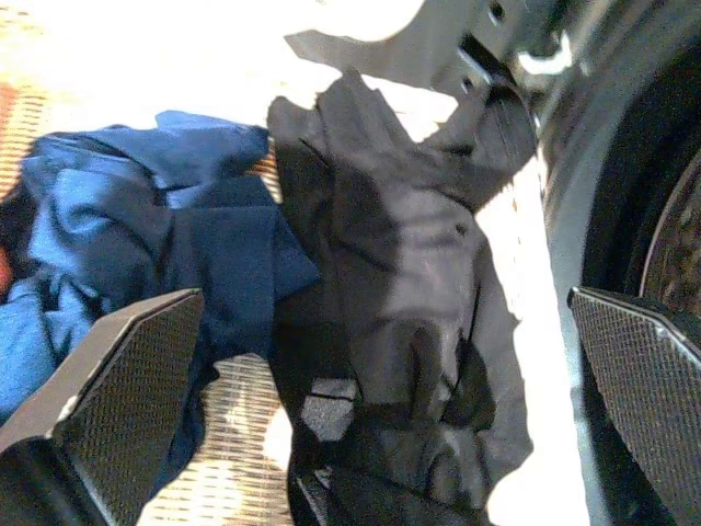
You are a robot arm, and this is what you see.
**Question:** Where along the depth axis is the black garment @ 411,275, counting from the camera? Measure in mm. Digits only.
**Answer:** 272

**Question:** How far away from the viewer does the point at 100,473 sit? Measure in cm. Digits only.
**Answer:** 6.5

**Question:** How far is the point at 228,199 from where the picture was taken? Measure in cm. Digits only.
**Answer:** 26.5

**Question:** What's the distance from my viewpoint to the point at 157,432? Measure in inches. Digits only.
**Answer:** 3.3

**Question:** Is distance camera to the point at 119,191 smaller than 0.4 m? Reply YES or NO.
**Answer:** YES

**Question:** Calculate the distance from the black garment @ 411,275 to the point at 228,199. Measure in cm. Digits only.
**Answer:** 12.3

